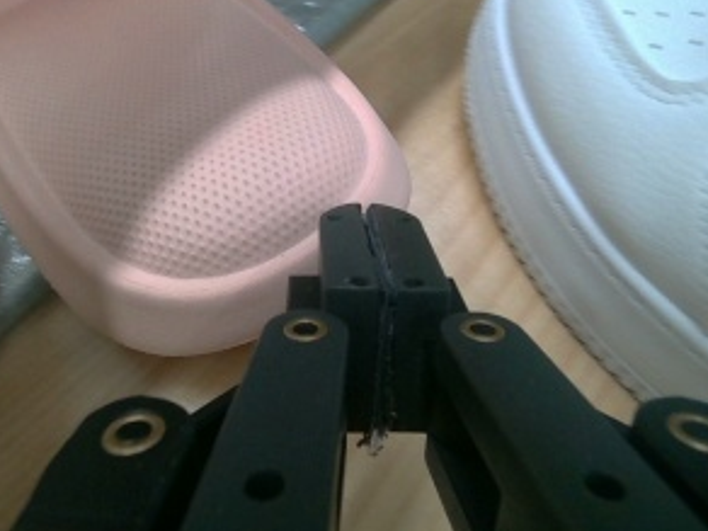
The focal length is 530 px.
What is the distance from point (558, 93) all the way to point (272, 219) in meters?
0.080

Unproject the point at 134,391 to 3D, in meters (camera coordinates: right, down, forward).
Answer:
(-0.055, 0.032, 0.130)

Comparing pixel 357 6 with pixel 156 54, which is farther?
pixel 357 6

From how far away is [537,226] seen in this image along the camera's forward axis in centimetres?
14.3

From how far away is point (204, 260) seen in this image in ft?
0.349

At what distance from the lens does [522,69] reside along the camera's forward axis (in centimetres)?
14.2

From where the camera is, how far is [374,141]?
0.116 metres

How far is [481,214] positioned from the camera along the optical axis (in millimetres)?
163

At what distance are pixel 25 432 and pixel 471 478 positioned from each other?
11.0 centimetres

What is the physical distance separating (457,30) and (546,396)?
177 millimetres

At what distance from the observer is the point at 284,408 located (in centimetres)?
6.0

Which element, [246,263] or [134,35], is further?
[134,35]

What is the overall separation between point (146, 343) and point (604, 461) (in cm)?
9.2

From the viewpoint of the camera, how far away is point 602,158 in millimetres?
123

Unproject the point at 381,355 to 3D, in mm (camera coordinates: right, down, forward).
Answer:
(4, 13, 80)

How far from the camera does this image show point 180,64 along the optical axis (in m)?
0.132

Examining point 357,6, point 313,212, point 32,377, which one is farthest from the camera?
point 357,6

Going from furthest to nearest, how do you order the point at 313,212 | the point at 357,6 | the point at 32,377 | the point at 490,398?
1. the point at 357,6
2. the point at 32,377
3. the point at 313,212
4. the point at 490,398

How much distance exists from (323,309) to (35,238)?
71mm

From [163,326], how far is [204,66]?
0.067 metres

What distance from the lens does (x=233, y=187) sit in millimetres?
111

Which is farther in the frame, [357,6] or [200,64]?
[357,6]

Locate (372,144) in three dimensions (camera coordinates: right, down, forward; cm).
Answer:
(0.4, -2.7, 11.5)
